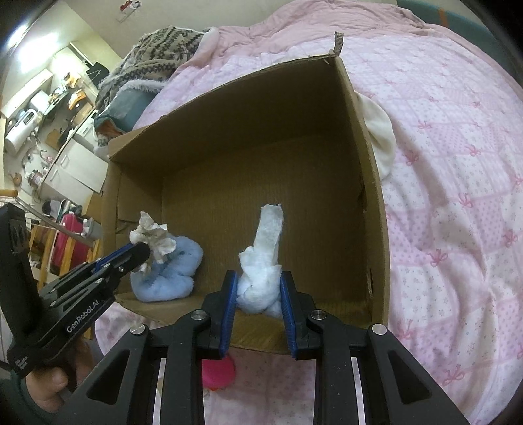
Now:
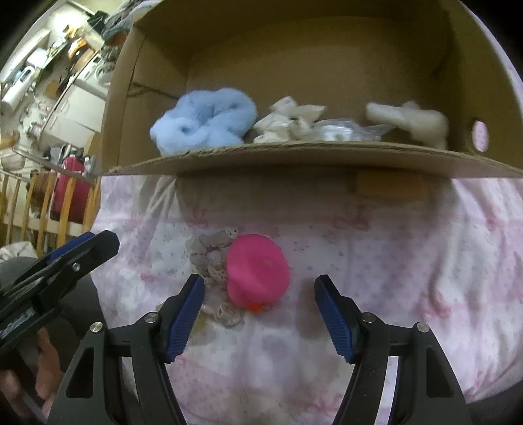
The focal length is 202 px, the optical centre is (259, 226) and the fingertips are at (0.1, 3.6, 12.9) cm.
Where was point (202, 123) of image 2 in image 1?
[159, 272]
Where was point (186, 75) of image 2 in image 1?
[158, 201]
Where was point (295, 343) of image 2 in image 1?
[240, 410]
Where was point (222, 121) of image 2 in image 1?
[173, 268]
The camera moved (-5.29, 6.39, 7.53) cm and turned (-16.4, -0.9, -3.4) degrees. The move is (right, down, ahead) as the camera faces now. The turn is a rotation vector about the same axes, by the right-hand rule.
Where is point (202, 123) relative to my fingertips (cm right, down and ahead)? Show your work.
Match in image 1: (159, 272)
Lens distortion: too large to triangulate
Estimated depth ≈ 14.0 cm
Right of the camera ≈ -4.6 cm
Down from the camera ≈ -8.2 cm
From the fingertips = (right, down, depth) − fingertips = (-4.6, -8.2, 14.0) − (0.1, 3.6, 12.9) = (-4.7, -11.8, 1.1) cm
Would closing now pinch that exact spot? no
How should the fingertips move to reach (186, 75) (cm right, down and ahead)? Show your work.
Match in image 1: (158, 201)
Lens distortion: too large to triangulate
Estimated depth ≈ 19.2 cm
Right of the camera ≈ -9.4 cm
Down from the camera ≈ -19.4 cm
From the fingertips = (right, down, depth) − fingertips = (-9.4, -19.4, 19.2) − (0.1, 3.6, 12.9) = (-9.5, -23.0, 6.3) cm
Would closing now pinch that exact spot? no
